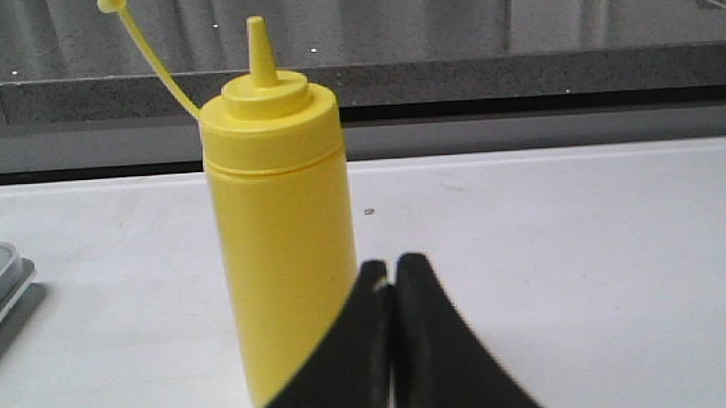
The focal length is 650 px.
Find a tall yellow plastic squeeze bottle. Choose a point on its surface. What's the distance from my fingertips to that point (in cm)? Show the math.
Where the fingertips would meet: at (410, 306), depth ≈ 11.7 cm
Tall yellow plastic squeeze bottle: at (274, 166), depth ≈ 27.5 cm
Ahead = object depth - fingertip depth = 27.5 - 11.7 = 15.8 cm
Right of the fingertips ≈ -5.3 cm
Down from the fingertips ≈ -1.6 cm
Total distance = √(ahead² + right² + down²) = √(15.8² + (-5.3)² + (-1.6)²) = 16.7 cm
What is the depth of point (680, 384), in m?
0.342
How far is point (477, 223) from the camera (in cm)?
49.4
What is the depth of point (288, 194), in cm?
28.3
